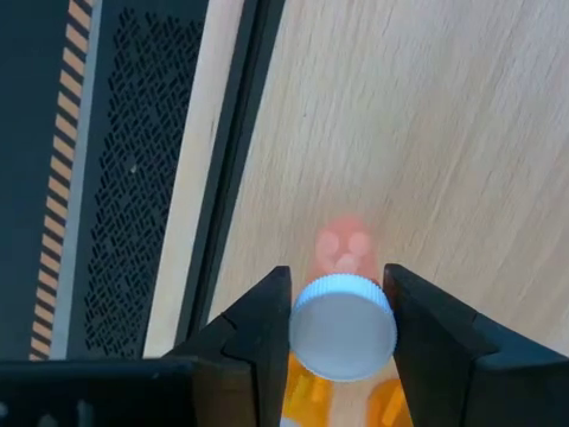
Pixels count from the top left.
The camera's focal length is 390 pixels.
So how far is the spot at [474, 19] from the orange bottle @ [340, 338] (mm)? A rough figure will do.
121 mm
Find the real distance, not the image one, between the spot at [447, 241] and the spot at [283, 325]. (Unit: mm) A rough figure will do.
91 mm
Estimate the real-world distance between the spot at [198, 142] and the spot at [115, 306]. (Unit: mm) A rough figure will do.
479 mm
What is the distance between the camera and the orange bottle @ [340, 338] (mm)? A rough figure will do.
88 mm
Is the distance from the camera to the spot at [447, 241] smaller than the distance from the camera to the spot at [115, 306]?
yes
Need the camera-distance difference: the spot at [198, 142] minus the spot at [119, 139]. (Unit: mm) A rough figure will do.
-344 mm
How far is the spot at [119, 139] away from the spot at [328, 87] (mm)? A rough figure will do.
448 mm
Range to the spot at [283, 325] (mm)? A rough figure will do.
87 mm
